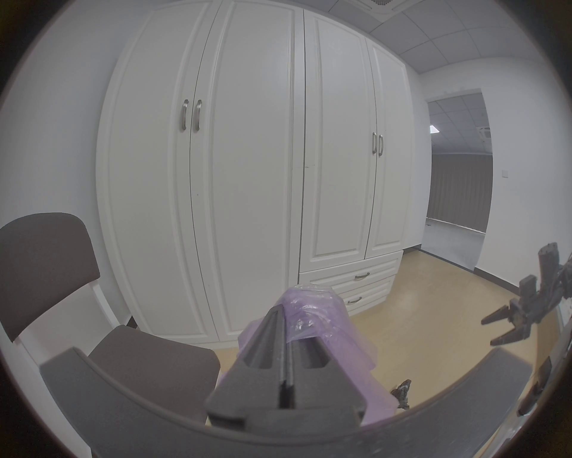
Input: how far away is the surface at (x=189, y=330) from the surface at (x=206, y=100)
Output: 93.8 centimeters.
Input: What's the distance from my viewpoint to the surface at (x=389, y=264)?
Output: 88.9 centimeters.
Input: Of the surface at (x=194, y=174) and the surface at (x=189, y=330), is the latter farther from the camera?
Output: Yes.
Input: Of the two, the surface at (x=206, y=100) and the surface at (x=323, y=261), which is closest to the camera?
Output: The surface at (x=206, y=100).
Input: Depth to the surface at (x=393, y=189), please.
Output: 74.2 centimeters.
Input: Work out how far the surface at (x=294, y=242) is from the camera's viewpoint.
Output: 62.1 centimeters.
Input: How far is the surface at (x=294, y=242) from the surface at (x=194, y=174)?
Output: 44.4 centimeters.
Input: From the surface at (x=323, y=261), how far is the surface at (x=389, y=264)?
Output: 55.4 centimeters.
